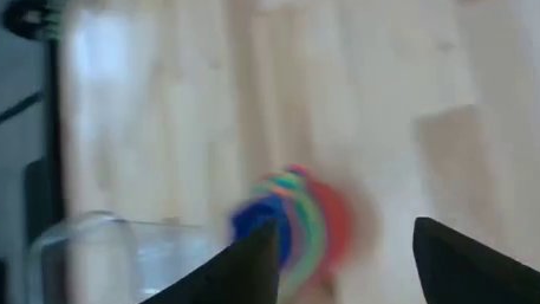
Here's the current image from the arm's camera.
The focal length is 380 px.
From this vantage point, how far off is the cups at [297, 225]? 262 millimeters
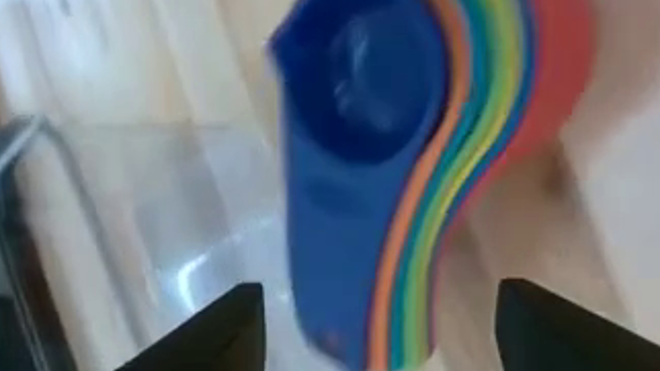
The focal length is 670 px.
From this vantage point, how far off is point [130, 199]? 389 millimeters
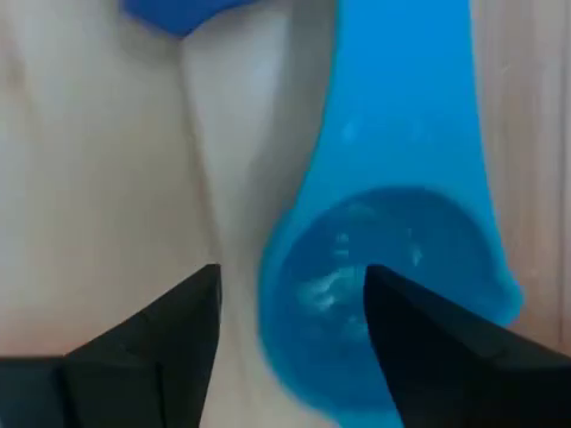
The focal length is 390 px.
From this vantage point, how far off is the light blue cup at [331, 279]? 111 millimeters
